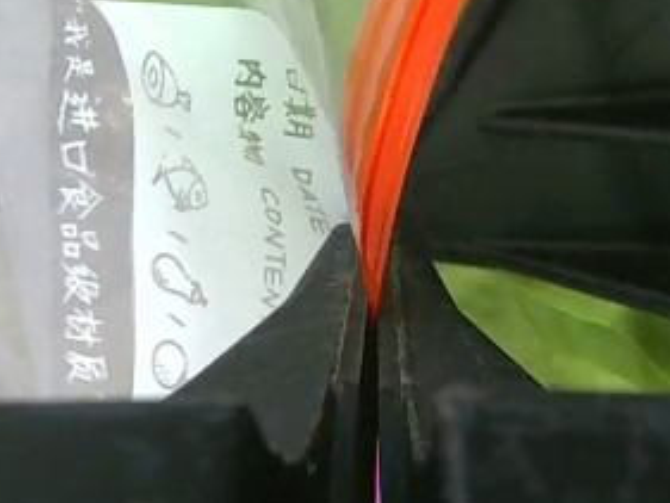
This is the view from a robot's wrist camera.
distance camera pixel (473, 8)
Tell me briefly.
In this image, the depth of pixel (473, 8) is roughly 12.2 cm.
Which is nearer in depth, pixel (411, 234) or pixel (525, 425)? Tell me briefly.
Between pixel (411, 234) and pixel (525, 425), the one that comes first in depth is pixel (525, 425).
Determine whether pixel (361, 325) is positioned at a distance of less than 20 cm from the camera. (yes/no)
Yes.
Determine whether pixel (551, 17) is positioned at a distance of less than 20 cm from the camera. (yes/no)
Yes.
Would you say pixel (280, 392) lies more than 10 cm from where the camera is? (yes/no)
No.
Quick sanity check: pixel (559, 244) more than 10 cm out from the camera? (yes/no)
Yes.
